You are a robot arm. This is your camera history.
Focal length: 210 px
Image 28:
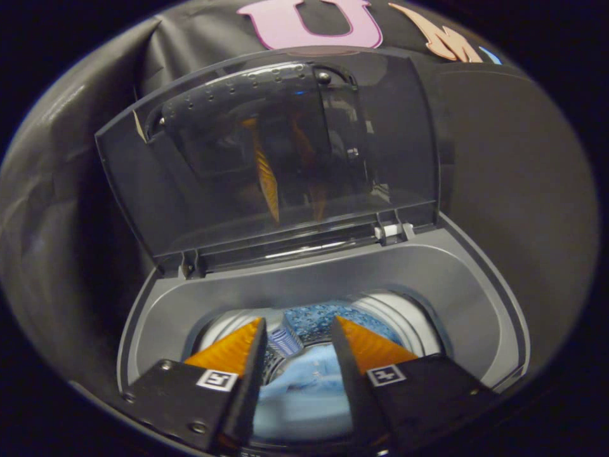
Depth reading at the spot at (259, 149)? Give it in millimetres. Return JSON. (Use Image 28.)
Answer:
{"value_mm": 170}
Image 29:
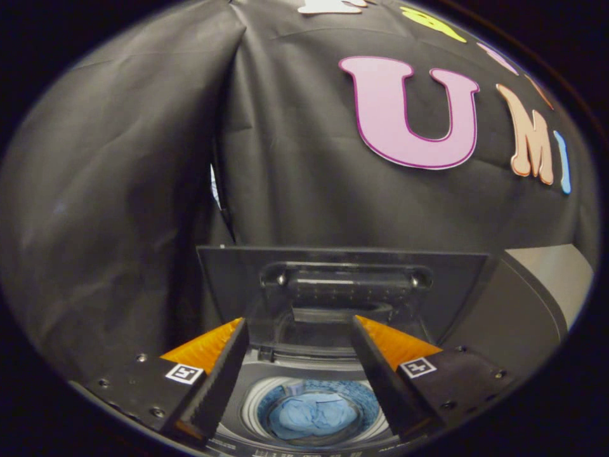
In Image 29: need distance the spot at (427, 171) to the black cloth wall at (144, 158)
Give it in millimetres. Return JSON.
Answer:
{"value_mm": 496}
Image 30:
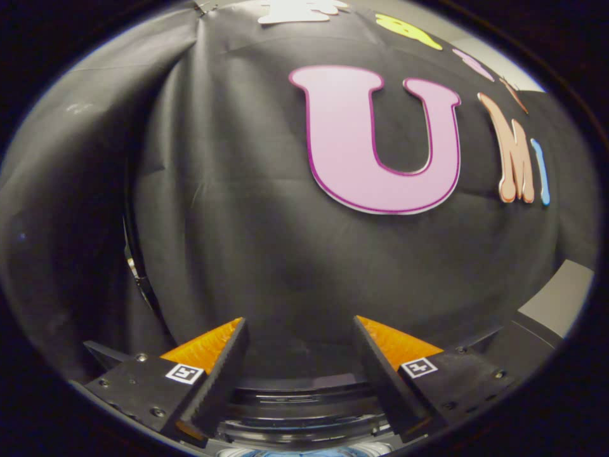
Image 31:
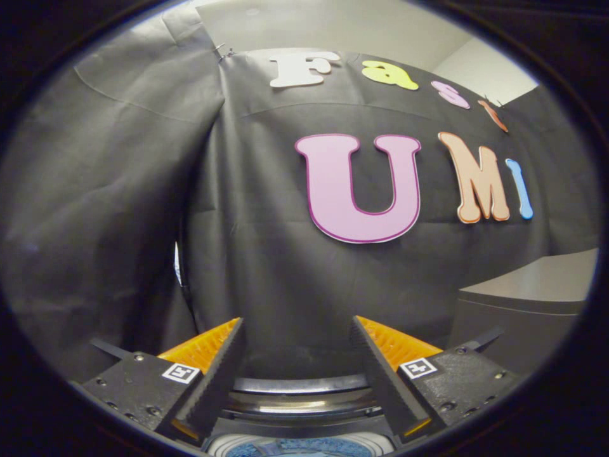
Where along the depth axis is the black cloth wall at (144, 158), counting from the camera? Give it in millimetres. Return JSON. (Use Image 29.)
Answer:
{"value_mm": 195}
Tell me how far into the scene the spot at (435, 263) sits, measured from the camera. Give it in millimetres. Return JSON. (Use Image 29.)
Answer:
{"value_mm": 189}
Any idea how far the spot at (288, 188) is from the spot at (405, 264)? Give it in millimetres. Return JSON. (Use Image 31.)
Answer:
{"value_mm": 332}
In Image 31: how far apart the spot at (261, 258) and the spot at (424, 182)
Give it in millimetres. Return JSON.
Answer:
{"value_mm": 440}
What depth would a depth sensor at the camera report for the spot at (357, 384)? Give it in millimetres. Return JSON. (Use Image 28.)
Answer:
{"value_mm": 60}
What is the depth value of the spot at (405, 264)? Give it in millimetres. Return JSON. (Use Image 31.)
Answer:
{"value_mm": 426}
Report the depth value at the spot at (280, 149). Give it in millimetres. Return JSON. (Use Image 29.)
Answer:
{"value_mm": 397}
